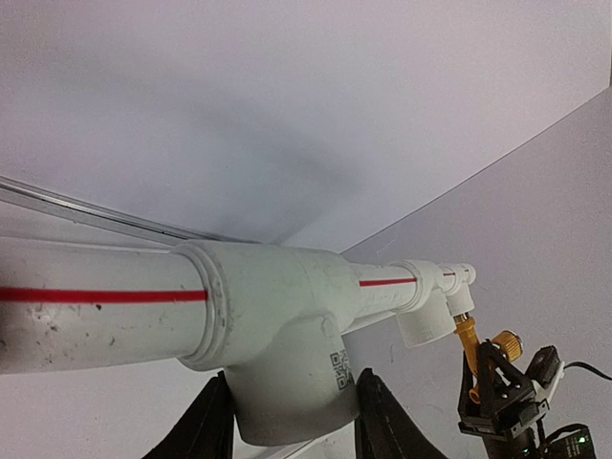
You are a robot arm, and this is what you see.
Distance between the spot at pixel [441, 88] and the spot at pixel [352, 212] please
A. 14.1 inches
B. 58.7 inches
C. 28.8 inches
A
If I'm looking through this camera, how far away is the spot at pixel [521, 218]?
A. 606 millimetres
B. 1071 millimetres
A
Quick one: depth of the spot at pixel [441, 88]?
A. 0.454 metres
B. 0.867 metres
A
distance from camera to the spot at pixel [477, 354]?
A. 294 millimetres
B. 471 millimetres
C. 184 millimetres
A
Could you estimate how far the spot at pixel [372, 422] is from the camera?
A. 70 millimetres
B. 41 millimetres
A
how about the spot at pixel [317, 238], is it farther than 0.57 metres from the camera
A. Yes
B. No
A
